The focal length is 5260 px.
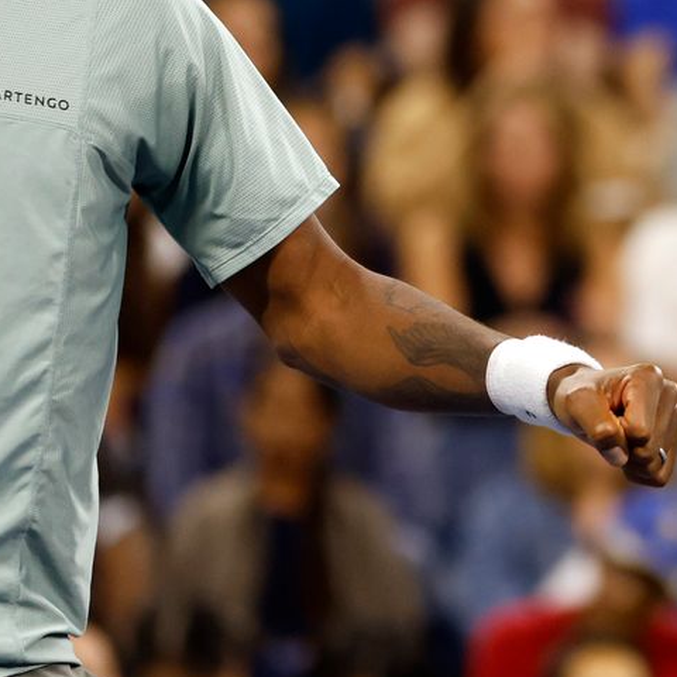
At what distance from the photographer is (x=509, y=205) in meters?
14.4

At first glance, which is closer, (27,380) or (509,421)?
(27,380)

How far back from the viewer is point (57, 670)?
5.67 m

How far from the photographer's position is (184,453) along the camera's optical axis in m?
13.9

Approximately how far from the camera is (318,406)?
44.1ft

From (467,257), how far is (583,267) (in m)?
0.34

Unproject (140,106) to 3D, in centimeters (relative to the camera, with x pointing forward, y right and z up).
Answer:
(582, -22, 26)

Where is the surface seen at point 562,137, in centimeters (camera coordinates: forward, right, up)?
(1446, 62, 55)

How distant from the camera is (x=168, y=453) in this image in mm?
13950

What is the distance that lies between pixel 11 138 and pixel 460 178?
29.2 ft

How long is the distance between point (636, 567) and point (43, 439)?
716 centimetres

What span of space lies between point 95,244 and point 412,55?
10.0 m

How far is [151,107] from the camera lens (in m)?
5.85

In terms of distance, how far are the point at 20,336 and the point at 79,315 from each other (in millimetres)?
124

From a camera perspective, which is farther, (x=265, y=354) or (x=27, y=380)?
(x=265, y=354)

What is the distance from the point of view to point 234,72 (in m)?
6.02

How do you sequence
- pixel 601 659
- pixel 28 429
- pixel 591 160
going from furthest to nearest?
1. pixel 591 160
2. pixel 601 659
3. pixel 28 429

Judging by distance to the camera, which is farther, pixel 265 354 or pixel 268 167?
pixel 265 354

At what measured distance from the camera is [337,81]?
15.9 meters

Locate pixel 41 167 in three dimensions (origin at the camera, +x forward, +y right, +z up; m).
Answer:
(5.61, -0.32, 0.18)

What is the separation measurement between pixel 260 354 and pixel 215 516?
3.07ft

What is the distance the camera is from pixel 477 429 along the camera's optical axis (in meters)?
13.7

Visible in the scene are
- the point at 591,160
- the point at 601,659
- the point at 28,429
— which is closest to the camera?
the point at 28,429
